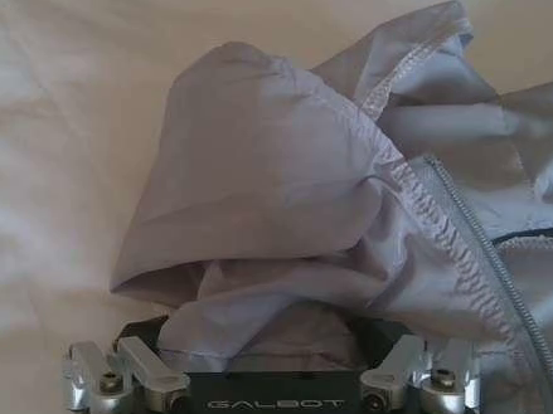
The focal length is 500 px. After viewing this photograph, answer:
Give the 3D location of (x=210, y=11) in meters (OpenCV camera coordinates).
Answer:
(-0.045, -0.131, 0.333)

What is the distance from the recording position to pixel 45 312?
0.20m

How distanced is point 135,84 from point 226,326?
161mm

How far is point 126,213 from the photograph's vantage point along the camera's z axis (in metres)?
0.23

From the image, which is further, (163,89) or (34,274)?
(163,89)

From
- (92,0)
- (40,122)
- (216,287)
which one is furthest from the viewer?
(92,0)

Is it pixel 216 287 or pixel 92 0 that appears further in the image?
pixel 92 0

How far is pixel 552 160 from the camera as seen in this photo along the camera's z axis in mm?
245

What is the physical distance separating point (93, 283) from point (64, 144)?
0.08 meters

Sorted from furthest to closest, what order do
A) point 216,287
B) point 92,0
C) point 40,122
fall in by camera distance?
point 92,0
point 40,122
point 216,287

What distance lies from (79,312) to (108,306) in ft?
0.04

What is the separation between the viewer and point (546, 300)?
0.22 metres

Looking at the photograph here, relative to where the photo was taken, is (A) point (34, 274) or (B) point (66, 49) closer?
(A) point (34, 274)

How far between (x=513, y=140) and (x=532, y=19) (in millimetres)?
157

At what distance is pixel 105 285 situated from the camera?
8.39 inches

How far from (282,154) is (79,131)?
118 millimetres

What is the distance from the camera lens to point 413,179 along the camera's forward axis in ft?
0.73

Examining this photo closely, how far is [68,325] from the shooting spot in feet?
0.66

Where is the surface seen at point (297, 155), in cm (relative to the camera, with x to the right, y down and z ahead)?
(0.9, -2.2, 21.2)

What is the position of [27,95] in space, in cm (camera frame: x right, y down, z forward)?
(-13.8, -6.2, 26.5)

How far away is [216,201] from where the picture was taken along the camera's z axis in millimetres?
212

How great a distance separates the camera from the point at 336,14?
0.35m

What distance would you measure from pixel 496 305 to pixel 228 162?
125 millimetres
